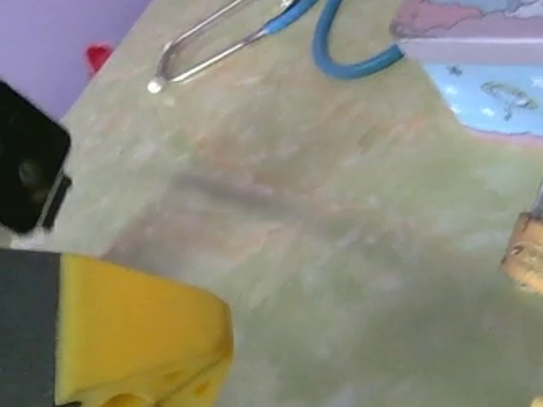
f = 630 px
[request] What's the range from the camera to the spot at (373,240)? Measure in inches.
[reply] I'd estimate 12.5 inches.
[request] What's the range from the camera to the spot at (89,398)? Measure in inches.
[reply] I'd estimate 5.2 inches.
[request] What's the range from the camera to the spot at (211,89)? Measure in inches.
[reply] I'd estimate 20.1 inches.
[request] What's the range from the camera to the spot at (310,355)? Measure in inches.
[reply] I'd estimate 11.9 inches.
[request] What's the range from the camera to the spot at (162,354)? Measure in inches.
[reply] I'd estimate 5.5 inches.
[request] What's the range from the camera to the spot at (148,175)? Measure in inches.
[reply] I'd estimate 19.7 inches.
